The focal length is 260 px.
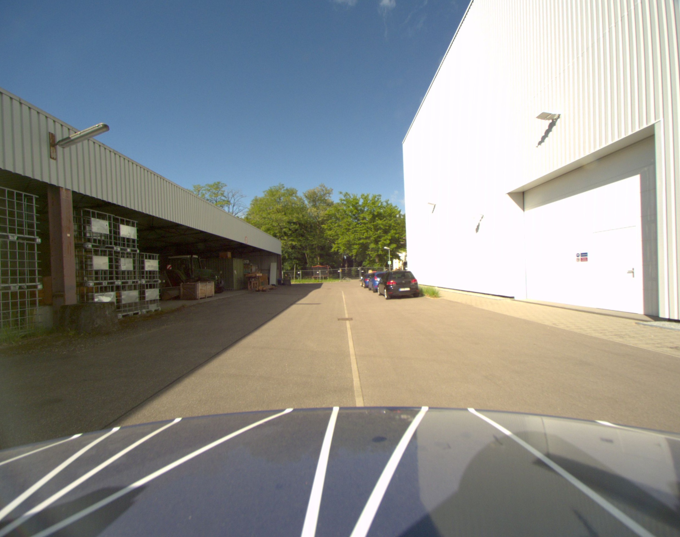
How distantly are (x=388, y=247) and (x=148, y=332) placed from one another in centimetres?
3767

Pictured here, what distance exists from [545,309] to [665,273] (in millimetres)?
3748

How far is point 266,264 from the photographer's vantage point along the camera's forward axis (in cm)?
3356

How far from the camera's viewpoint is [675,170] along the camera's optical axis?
5502 millimetres

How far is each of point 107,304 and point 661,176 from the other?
14.7 m

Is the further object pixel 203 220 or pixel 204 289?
pixel 204 289

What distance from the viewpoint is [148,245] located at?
82.5 ft

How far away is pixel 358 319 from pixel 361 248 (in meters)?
35.2

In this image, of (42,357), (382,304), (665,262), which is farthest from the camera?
(382,304)

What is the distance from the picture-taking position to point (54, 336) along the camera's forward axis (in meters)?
6.63

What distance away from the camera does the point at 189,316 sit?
1024 cm

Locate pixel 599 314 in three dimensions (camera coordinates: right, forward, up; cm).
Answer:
(751, 767, -134)

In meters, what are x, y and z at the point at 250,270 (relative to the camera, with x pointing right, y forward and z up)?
(-10.57, 30.91, -0.21)

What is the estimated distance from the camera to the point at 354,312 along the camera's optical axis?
11222 mm

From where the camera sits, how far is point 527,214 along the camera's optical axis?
35.0ft

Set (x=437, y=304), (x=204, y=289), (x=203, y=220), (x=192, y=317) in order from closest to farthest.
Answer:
(x=192, y=317) < (x=437, y=304) < (x=203, y=220) < (x=204, y=289)

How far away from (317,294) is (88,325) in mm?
13411

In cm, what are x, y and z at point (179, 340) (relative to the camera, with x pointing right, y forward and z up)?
(-403, 650, -180)

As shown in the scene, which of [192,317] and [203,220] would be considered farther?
[203,220]

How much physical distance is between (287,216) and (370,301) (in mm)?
33712

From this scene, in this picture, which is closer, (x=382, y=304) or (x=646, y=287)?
(x=646, y=287)

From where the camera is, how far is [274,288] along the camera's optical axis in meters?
24.8

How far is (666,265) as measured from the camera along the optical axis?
18.5 ft
